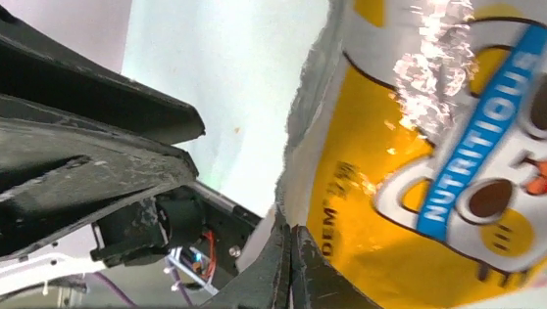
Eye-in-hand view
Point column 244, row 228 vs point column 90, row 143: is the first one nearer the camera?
No
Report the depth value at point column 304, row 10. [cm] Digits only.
45.8
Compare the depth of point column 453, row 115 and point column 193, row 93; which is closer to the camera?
point column 453, row 115
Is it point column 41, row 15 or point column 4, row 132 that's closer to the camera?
point column 4, row 132
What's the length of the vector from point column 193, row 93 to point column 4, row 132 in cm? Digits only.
44.2
